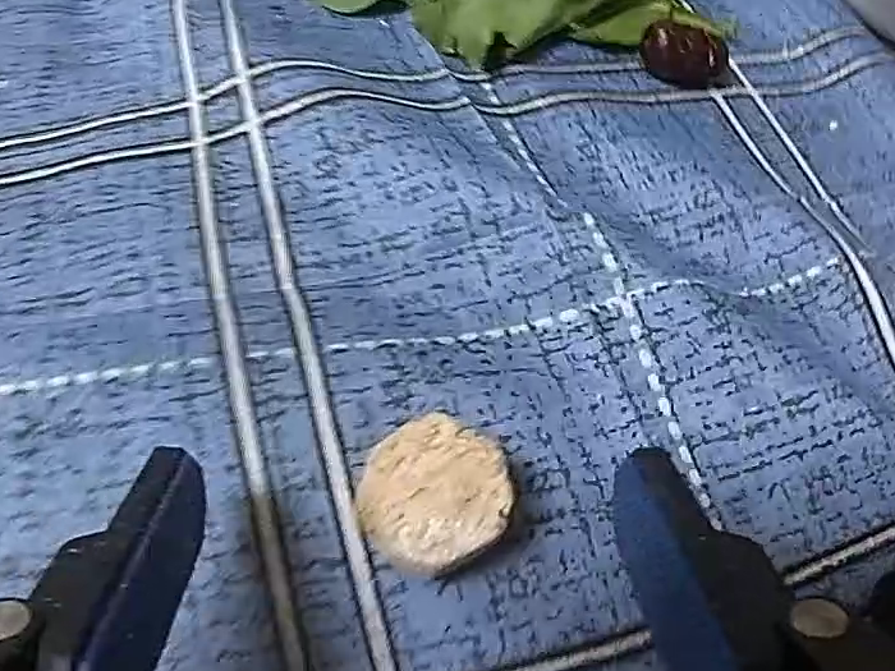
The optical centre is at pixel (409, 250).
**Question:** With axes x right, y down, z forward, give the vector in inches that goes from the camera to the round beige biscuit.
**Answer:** 0.2, 1.7, 4.9

